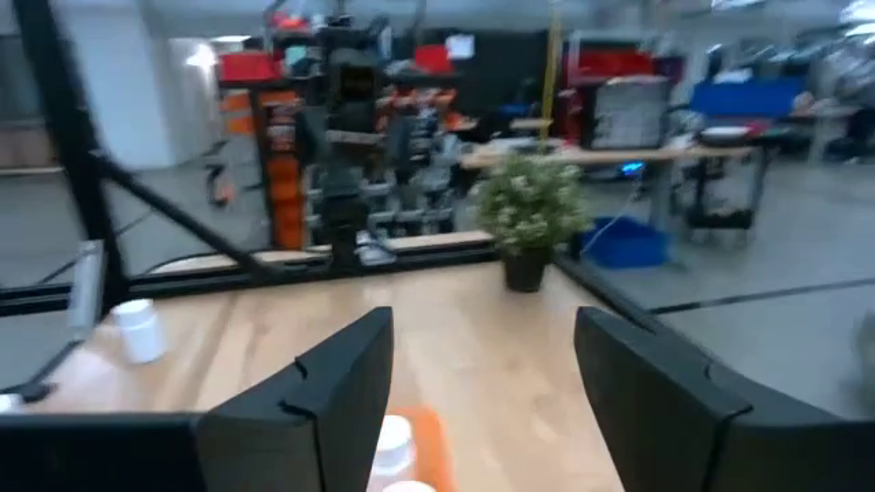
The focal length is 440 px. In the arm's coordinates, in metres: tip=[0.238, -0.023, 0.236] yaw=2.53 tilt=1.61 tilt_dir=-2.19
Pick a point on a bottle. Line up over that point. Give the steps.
Bottle: pixel (397, 453)
Spot straight below the gripper: below the picture
Offset right in the picture ≈ -0.046 m
Offset up in the picture ≈ 0.146 m
Picture right, in the arm's axes = (cos(yaw), sin(yaw)) = (cos(2.53), sin(2.53)) = (-0.819, 0.574)
Picture up, in the arm's axes = (-sin(yaw), cos(yaw)) = (-0.574, -0.819)
Move = offset right * picture right + offset up * picture up = -0.046 * (-0.819, 0.574) + 0.146 * (-0.574, -0.819) = (-0.046, -0.146) m
Target = tip + move = (0.238, -0.023) + (-0.046, -0.146) = (0.192, -0.169) m
Distance to move = sqrt((-0.046)^2 + (-0.146)^2) = 0.153 m
Lined up before moving (within 0.02 m)? 0.153 >= 0.02, so no
